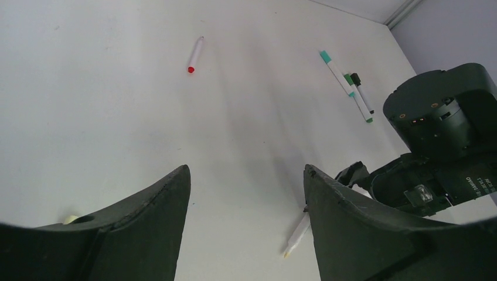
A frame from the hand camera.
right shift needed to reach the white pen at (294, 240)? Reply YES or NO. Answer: YES
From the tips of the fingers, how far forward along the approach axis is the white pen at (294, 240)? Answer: 1.1 in
